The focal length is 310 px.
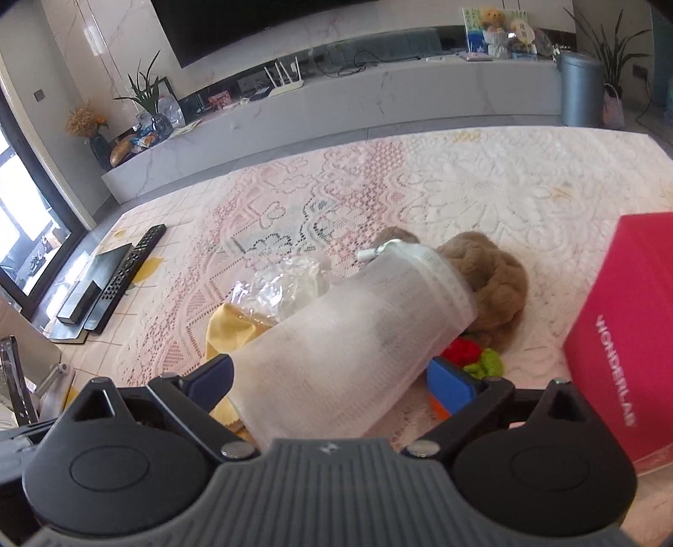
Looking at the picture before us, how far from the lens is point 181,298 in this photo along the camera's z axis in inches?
13.30

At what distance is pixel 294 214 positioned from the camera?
379 mm

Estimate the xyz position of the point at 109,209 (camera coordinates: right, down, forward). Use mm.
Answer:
(-1858, -621, 2082)

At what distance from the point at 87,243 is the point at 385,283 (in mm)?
2523

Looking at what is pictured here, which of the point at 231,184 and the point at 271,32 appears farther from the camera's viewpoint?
the point at 271,32

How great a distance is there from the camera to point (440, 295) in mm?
169

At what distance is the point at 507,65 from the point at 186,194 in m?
1.543

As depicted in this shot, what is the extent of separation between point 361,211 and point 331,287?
17.5cm

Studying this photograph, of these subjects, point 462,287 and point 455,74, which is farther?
point 455,74

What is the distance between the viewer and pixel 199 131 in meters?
1.577

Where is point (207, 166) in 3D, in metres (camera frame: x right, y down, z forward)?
(-0.773, -0.731, 1.749)

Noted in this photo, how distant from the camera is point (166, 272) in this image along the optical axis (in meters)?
0.387

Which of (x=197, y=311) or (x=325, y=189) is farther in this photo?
(x=325, y=189)

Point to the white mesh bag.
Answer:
[358, 332]

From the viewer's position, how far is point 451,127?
1328 mm

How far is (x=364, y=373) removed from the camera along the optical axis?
159mm

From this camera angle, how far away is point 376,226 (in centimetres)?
32.3

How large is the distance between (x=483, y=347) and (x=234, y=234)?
1.055 feet
